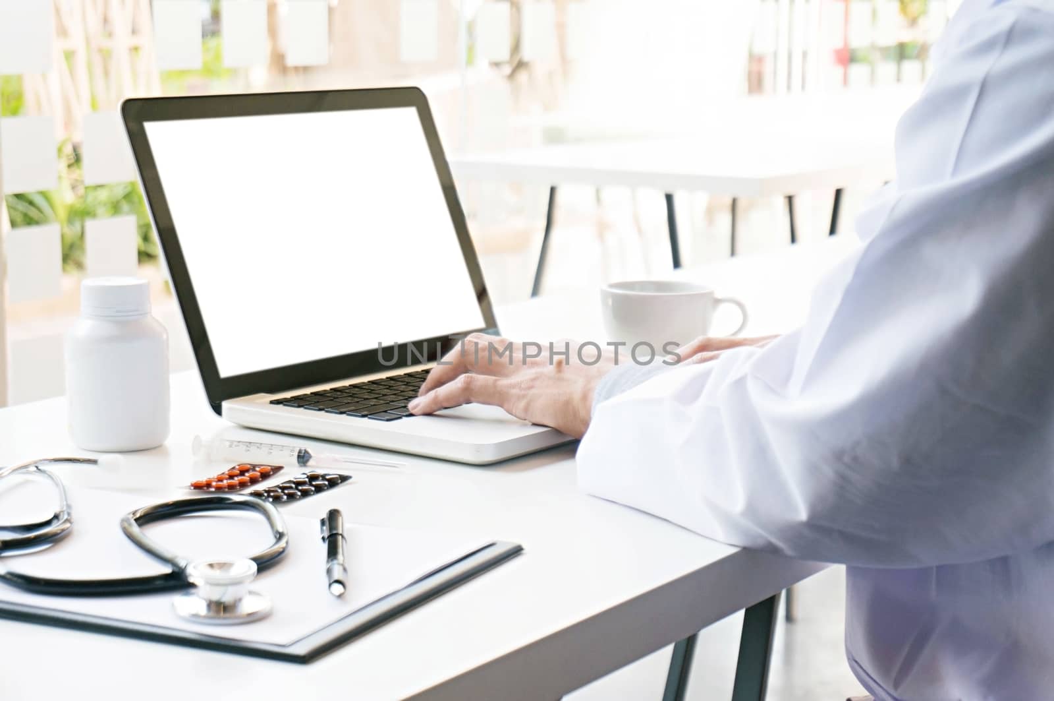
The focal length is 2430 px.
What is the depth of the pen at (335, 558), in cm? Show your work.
Edges: (330, 509), (340, 598)
Physical span across the view: about 4.2 cm
Apparent span = sqrt((340 - 330)^2 + (598 - 509)^2) = 90 px
Distance = focal length * physical span / apparent span = 2430 * 4.2 / 90 = 113.4 cm
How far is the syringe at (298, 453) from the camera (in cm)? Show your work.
Edges: (192, 448), (401, 463)
Physical span across the view: about 11.4 cm
Apparent span = sqrt((401 - 192)^2 + (463 - 448)^2) = 210 px
Distance = focal length * physical span / apparent span = 2430 * 11.4 / 210 = 131.9 cm
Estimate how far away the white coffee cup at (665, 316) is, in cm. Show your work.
Edges: (602, 316), (748, 316)
Physical span across the view: about 9.2 cm
Apparent span = 748 - 602 = 146 px
Distance = focal length * physical span / apparent span = 2430 * 9.2 / 146 = 153.1 cm
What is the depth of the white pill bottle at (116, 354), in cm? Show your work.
Edges: (113, 277), (119, 452)
Physical span across the view: about 9.5 cm
Apparent span = sqrt((119 - 113)^2 + (452 - 277)^2) = 175 px
Distance = focal length * physical span / apparent span = 2430 * 9.5 / 175 = 131.9 cm
